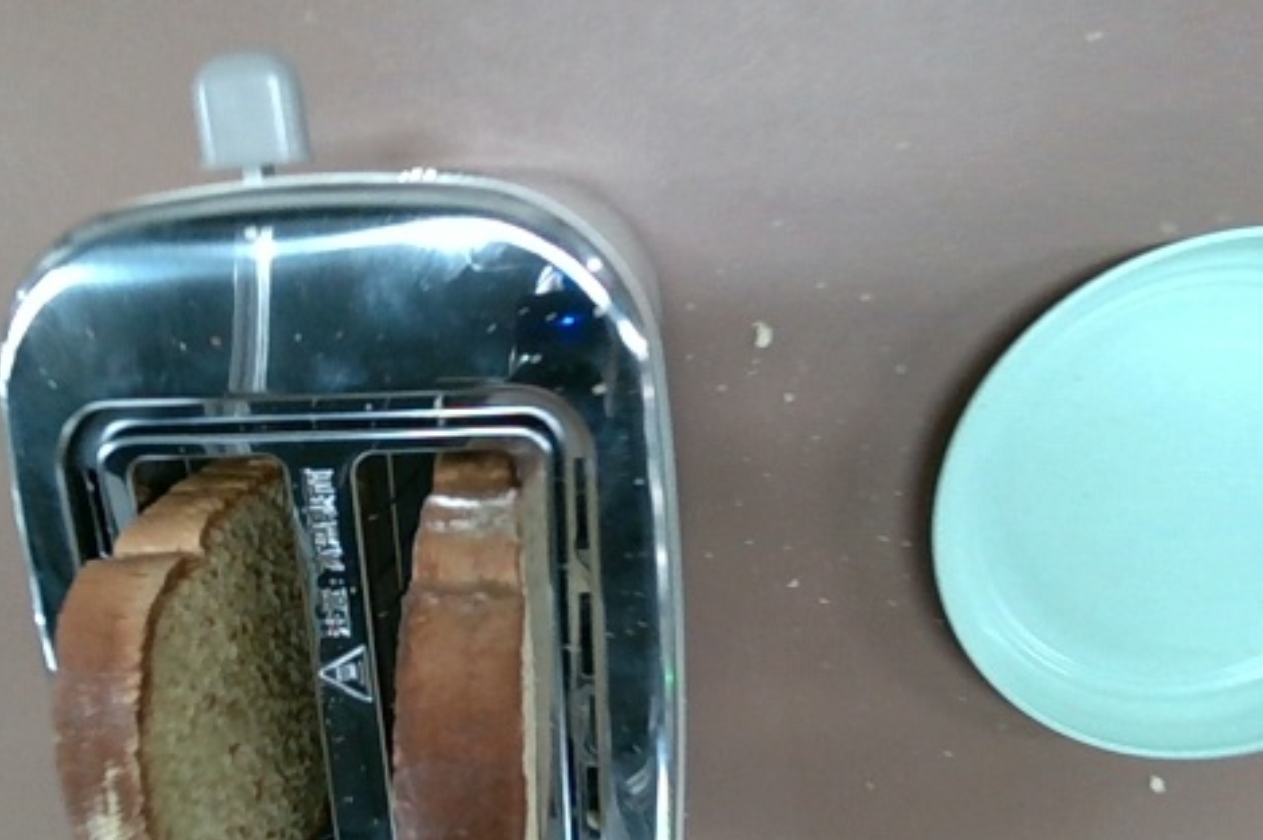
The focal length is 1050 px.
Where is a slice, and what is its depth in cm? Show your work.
Location: (467, 687)
Opposite edges: (397, 689), (523, 689)
Size in pixels = 523 - 397 = 126 px
Actual size: about 1.6 cm
Distance from the camera = focal length * actual size / size in pixels = 1050 * 1.6 / 126 = 13.3 cm
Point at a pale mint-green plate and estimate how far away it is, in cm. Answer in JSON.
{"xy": [1172, 529], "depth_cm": 39.0}
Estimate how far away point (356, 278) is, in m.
0.213
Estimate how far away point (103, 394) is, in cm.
22.6
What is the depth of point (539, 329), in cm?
21.3
